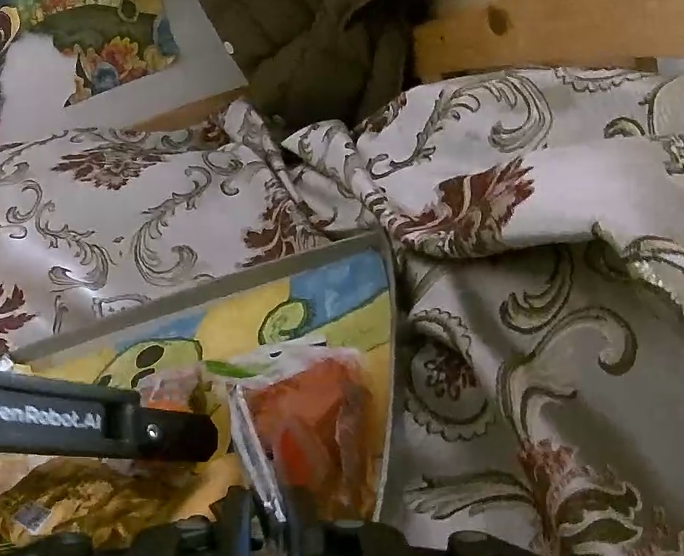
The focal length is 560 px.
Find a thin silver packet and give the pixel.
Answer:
(257,452)

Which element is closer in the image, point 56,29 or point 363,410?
point 363,410

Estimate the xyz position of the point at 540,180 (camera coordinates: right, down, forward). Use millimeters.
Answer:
(78, -40, 207)

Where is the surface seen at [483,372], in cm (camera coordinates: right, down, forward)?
(5.3, 3.3, 20.0)

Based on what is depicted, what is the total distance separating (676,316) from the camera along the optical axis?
11.9 centimetres

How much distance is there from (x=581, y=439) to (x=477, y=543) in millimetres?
92

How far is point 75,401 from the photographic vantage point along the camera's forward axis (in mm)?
127

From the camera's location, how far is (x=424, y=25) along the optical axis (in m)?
0.534

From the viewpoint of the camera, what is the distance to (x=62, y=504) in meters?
0.186

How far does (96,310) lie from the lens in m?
0.447

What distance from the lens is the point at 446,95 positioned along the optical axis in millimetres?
404

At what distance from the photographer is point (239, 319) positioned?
381mm

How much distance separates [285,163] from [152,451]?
0.525 meters

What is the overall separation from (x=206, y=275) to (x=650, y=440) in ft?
1.352

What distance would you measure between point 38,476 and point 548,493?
197mm

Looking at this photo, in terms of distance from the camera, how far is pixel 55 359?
43.1 cm

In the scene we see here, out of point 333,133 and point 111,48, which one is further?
point 111,48

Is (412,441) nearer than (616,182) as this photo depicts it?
No
